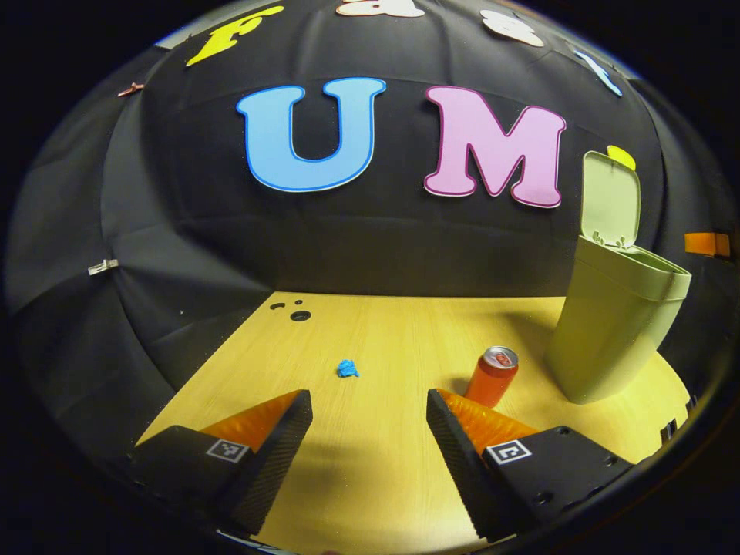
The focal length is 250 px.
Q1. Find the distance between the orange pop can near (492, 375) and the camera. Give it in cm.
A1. 28.0 cm

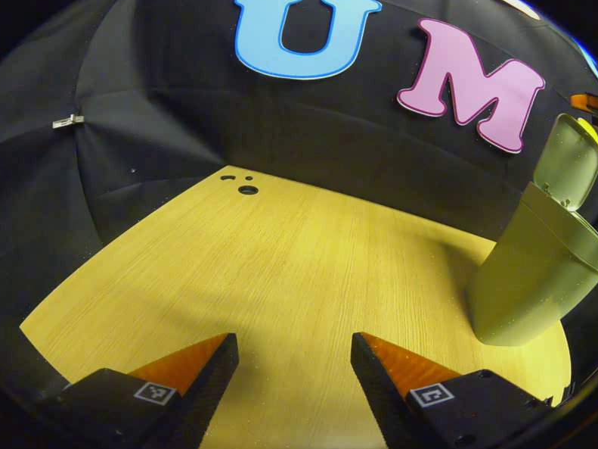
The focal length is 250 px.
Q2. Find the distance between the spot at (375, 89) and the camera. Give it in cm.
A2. 44.6 cm

